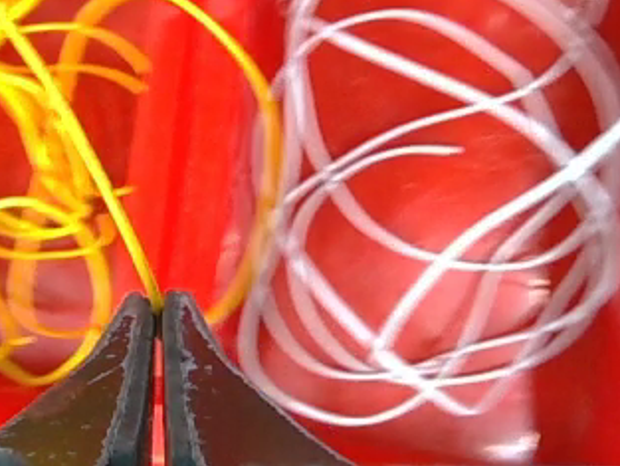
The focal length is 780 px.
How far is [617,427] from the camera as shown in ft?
0.706

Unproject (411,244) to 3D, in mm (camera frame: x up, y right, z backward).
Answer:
(-3, 29, -239)

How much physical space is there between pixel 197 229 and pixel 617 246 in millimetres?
118

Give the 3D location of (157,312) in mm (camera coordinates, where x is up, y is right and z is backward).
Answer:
(-13, -26, -130)

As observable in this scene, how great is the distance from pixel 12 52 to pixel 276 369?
12.7 cm

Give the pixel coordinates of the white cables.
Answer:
[440,199]

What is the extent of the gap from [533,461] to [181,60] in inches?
6.26

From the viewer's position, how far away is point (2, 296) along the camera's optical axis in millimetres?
244

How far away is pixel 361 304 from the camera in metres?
0.241

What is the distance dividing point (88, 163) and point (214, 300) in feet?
0.239

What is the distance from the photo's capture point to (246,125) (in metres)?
0.174

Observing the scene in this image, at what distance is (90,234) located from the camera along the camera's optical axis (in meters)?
0.230

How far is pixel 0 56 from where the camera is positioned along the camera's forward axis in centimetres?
22.4

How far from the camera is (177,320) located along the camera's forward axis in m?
0.123

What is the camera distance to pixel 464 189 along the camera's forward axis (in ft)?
0.778
